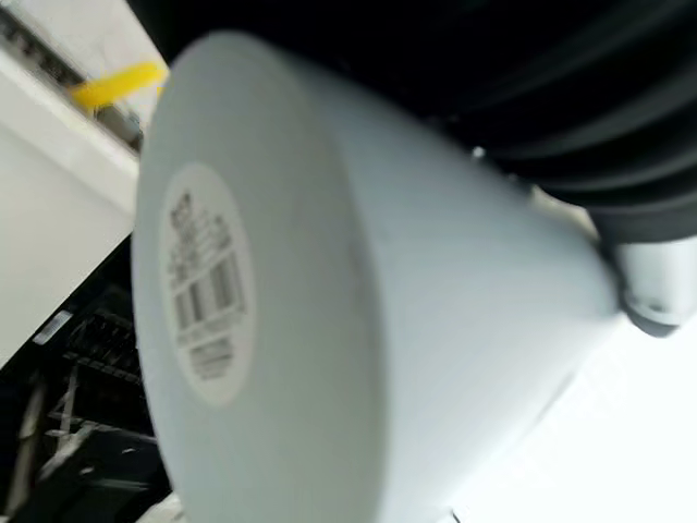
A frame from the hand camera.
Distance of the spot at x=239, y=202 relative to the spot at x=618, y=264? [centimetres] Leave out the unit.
9.3

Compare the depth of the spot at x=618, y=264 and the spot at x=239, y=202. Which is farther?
spot at x=618, y=264

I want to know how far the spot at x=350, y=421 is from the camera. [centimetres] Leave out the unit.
5.5

